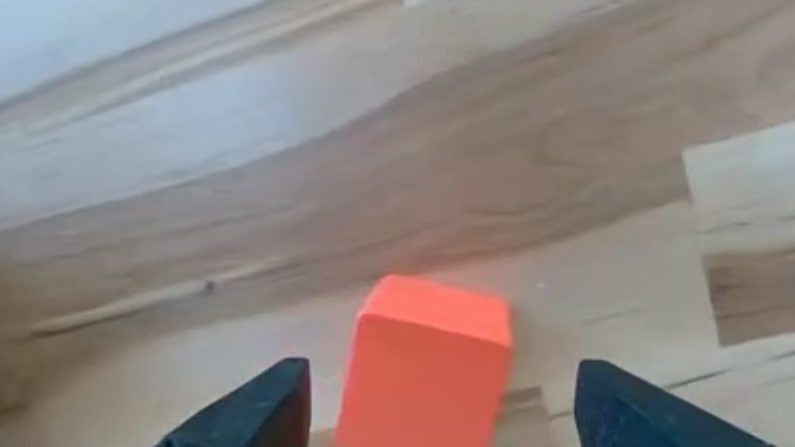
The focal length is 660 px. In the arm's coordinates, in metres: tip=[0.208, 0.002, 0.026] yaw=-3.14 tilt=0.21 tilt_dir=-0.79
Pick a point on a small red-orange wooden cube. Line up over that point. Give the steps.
Small red-orange wooden cube: at (427, 373)
Going straight down, the gripper lands at: (459, 367)
Offset right in the image ≈ -0.006 m
Offset up in the image ≈ -0.002 m
Image right, in the arm's axes = (cos(yaw), sin(yaw)) = (cos(-3.14), sin(-3.14)) = (-1.000, -0.002)
Image up, in the arm's axes = (-sin(yaw), cos(yaw)) = (0.002, -1.000)
Move = offset right × image right + offset up × image up = -0.006 × (-1.000, -0.002) + (-0.002) × (0.002, -1.000) = (0.006, 0.002) m
Target = tip + move = (0.208, 0.002) + (0.006, 0.002) = (0.214, 0.004) m
Length of the move = √(0.006² + 0.002²) = 0.006 m
Lined up already (within 0.02 m)? 0.006 < 0.02, so yes
